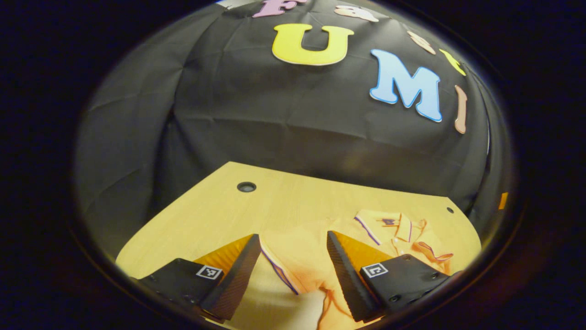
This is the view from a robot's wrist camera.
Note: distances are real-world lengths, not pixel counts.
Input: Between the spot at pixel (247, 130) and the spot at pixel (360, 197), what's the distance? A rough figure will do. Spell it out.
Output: Fifty-one centimetres
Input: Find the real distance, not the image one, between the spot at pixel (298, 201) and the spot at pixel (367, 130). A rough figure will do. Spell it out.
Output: Forty centimetres
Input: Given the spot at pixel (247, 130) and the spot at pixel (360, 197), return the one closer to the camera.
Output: The spot at pixel (360, 197)
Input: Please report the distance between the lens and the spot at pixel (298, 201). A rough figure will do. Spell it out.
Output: Forty centimetres
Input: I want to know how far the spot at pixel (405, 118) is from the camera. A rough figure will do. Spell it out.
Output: Forty-three centimetres
